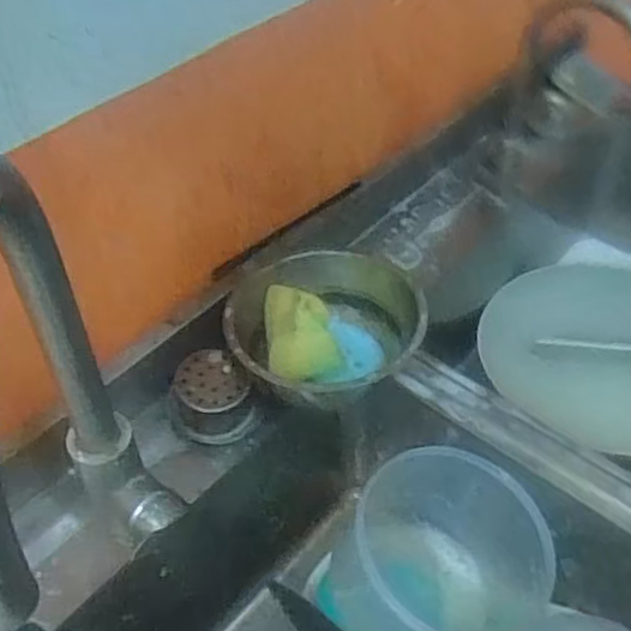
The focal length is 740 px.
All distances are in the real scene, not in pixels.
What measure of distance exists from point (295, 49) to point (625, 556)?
48.7 centimetres

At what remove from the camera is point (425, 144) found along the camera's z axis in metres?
0.82

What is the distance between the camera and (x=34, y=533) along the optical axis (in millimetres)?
574

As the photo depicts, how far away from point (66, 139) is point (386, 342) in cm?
34.1

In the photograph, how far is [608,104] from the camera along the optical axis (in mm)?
945

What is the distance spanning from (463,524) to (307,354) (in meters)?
0.23

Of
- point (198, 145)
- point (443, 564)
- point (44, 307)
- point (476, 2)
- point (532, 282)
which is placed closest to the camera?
point (44, 307)

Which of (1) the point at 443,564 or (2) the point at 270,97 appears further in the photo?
(1) the point at 443,564

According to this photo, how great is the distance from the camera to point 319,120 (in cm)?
69.1

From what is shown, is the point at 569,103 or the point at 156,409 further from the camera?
the point at 569,103

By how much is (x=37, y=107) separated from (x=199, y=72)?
0.13 metres

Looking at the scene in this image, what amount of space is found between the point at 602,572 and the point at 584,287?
0.42 m

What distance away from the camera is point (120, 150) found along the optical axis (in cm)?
54.6

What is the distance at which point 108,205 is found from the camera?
0.57m

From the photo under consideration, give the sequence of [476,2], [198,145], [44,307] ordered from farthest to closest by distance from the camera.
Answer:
[476,2] → [198,145] → [44,307]

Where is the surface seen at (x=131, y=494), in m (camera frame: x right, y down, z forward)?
(-0.131, 0.127, 0.521)

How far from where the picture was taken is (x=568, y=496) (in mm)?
614

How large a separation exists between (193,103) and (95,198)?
0.10 meters

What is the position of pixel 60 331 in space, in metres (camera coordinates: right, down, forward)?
(-0.145, 0.009, 0.420)

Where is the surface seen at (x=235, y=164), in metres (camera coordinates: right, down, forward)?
(-0.069, -0.129, 0.640)

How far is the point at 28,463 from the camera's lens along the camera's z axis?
1.878 feet

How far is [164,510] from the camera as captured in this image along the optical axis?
1.689ft

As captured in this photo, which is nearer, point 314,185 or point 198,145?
point 198,145
